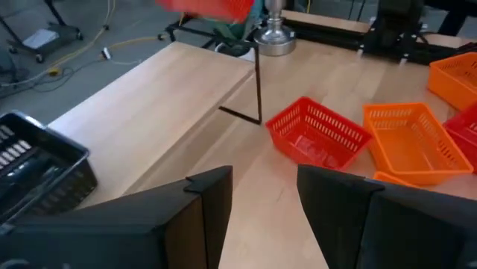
Work out how far the gripper fingertips are from the black basket located at column 42, row 194.
Options: 8.0 in | 5.1 in | 3.3 in | 2.1 in
Answer:
8.0 in
Distance of the red basket located at column 317, row 137 from the gripper fingertips?
Options: 15.9 in | 29.3 in
Answer:
15.9 in
